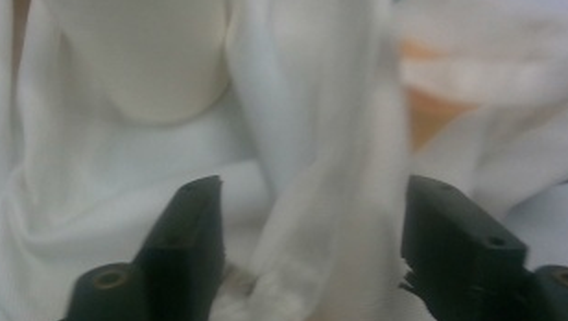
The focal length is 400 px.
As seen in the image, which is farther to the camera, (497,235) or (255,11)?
(255,11)

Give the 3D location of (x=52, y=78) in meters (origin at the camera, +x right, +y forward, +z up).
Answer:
(-0.107, 0.185, 0.038)

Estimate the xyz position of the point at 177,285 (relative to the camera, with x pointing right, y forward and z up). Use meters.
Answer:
(-0.019, 0.070, -0.022)

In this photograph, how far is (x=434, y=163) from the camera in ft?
0.47

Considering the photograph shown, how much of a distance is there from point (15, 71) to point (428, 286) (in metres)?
0.20

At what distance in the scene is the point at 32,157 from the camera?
0.530 ft

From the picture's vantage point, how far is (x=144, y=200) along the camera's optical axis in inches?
6.18

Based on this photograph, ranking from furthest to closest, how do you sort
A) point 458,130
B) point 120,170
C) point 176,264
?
point 120,170, point 458,130, point 176,264

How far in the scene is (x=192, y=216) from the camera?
0.08 metres

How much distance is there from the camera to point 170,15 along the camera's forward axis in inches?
5.70

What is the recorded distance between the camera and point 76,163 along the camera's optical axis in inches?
7.18

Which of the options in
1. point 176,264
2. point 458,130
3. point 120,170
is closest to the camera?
point 176,264

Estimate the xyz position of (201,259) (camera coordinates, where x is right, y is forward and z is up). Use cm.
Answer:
(-1.6, 7.6, -1.9)

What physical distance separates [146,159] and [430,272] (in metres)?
0.14

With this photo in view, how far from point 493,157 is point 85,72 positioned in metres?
0.19

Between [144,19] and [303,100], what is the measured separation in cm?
6.4

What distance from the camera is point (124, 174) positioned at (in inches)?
7.12

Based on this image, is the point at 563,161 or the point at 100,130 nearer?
the point at 563,161

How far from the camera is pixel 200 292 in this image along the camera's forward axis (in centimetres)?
7.4

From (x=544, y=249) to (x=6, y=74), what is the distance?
248 mm

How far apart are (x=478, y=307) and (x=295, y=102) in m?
0.10

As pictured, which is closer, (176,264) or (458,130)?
(176,264)

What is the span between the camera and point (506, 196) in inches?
5.92
